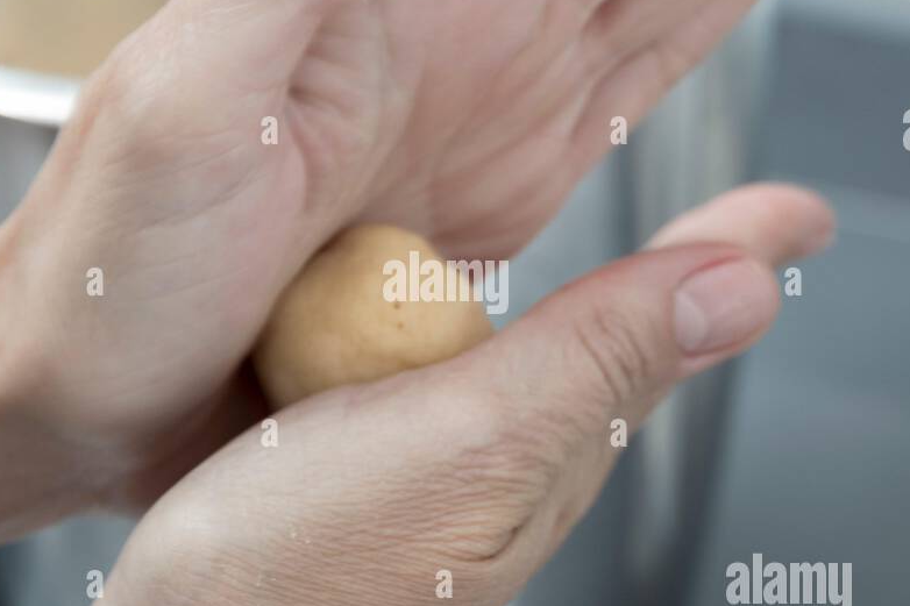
Prompt: From where this photo was taken, how far away is the round dough ball at (364, 319)?
Response: 17.2 in

Prompt: Estimate the camera's range to the spot at pixel (563, 312).
Response: 16.7 in

Prompt: Work out how far the spot at pixel (905, 23) is from the camera's viewpoint.
Response: 24.8 in

Prompt: So which is further, the spot at pixel (482, 126) or the spot at pixel (187, 80)?
Response: the spot at pixel (482, 126)

